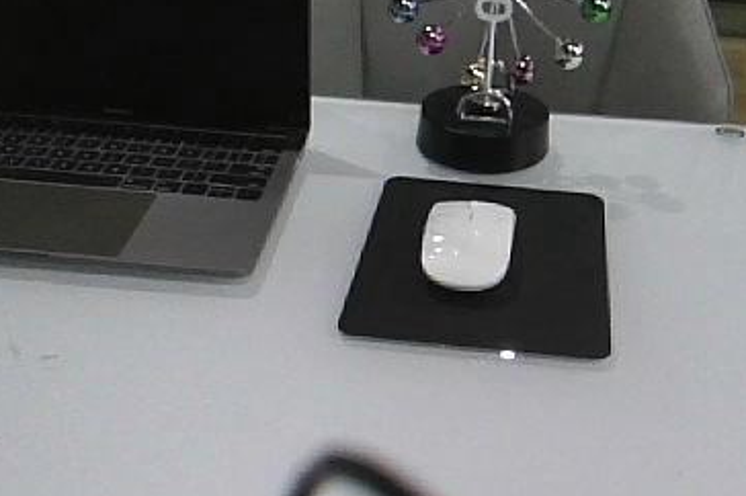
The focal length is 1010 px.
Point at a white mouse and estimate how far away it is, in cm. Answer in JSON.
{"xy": [470, 232], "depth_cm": 65.5}
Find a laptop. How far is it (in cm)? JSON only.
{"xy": [113, 3], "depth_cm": 76.4}
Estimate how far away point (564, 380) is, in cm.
57.1
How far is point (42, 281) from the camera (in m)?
0.626
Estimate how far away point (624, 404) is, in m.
0.555
